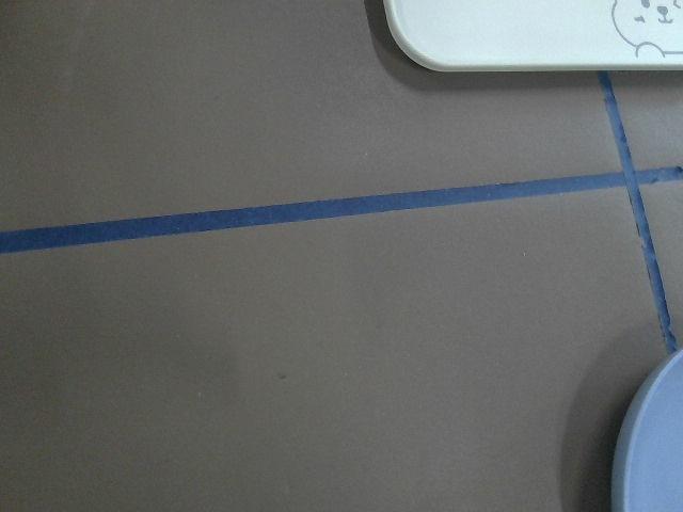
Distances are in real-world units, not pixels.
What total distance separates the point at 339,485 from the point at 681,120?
1.129ft

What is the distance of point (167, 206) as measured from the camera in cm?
24.3

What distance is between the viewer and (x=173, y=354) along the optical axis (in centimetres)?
23.3

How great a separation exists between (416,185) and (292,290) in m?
0.095

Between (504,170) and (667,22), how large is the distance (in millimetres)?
192

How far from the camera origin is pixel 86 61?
0.797 feet

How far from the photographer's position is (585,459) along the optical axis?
0.288 meters

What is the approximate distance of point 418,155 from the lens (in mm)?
288

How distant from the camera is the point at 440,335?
10.79 inches

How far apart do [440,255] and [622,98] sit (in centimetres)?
18.7

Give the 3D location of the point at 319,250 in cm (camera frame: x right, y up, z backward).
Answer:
(-1.2, 0.5, -26.2)

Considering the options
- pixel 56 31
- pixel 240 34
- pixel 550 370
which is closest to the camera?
pixel 56 31

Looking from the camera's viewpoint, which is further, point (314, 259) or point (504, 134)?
point (504, 134)

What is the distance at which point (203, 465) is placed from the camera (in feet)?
0.750

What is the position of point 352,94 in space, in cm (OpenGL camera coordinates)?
(0.6, 9.4, -28.2)

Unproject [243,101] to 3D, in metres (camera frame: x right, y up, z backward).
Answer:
(-0.052, 0.083, -0.263)

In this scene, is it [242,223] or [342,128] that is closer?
[242,223]

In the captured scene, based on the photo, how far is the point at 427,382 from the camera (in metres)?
0.267

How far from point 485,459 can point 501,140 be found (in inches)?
7.38

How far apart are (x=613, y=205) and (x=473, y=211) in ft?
0.348

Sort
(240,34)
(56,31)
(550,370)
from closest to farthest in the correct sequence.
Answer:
1. (56,31)
2. (240,34)
3. (550,370)

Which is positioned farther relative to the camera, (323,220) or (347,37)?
(347,37)

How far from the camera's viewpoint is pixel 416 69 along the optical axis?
0.975 ft
